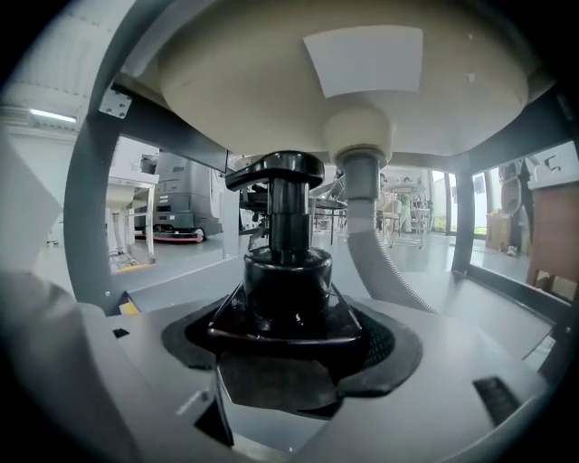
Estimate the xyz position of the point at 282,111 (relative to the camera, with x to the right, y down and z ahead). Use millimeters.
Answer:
(-6, -126, 120)

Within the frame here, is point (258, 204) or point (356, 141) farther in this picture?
point (258, 204)

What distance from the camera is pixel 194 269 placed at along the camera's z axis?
255 millimetres

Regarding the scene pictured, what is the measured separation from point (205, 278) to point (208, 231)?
127.5cm

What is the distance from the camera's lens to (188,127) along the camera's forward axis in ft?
0.70

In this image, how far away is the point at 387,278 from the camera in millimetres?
107

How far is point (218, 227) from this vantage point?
5.002 ft

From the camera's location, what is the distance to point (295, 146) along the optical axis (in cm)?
18.4

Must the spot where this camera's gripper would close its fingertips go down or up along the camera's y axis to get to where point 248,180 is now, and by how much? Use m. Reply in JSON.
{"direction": "up", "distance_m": 0.083}

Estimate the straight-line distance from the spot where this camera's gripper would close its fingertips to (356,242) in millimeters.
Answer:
90

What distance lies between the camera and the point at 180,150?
0.21m

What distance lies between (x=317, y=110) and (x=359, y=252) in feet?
0.49

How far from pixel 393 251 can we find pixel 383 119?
129.0cm

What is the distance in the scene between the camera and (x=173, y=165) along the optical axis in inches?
38.84

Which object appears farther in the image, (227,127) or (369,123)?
(227,127)

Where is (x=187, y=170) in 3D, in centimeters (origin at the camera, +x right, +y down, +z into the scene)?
(-90.7, -53.1, 102.0)

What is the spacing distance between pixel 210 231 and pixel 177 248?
48.1 cm

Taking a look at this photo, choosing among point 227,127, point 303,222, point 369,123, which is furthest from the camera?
point 227,127

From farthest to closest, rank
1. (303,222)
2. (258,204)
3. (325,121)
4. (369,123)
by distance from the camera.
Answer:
(258,204), (325,121), (369,123), (303,222)

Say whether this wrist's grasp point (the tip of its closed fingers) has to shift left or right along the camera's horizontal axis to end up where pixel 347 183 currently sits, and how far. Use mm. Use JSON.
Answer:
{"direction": "right", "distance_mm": 69}

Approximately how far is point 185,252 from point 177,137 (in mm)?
830

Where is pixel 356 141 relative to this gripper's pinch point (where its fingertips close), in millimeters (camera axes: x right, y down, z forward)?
(71, -135, 0)

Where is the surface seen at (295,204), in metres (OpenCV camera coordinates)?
(0.004, -0.013, 0.072)

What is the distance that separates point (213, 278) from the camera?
230mm

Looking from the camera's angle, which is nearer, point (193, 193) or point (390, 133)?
point (390, 133)

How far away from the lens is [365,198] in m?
0.12

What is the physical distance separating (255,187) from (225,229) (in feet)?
2.38
